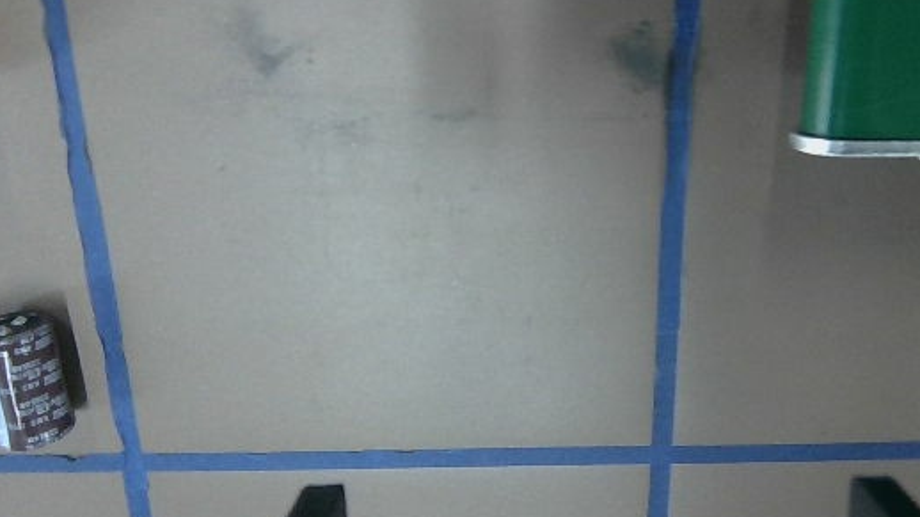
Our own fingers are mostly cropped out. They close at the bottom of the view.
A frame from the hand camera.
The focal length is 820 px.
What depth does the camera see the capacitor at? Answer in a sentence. Judging by eye, the capacitor is 32.5 cm from the camera.
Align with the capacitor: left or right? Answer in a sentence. To bring the tool in line with the capacitor, nudge it left.
